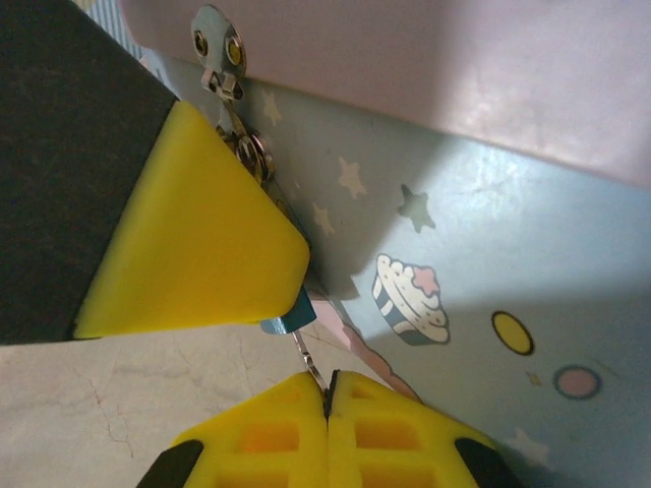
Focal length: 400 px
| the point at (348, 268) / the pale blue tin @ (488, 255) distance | 1.3 inches. |
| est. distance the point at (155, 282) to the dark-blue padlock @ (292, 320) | 1.4 inches. |
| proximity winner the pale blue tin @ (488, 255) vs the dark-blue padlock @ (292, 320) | The pale blue tin. |
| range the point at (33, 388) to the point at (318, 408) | 11.4 inches. |
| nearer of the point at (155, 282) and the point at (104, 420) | The point at (155, 282). |
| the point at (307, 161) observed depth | 2.9 inches. |
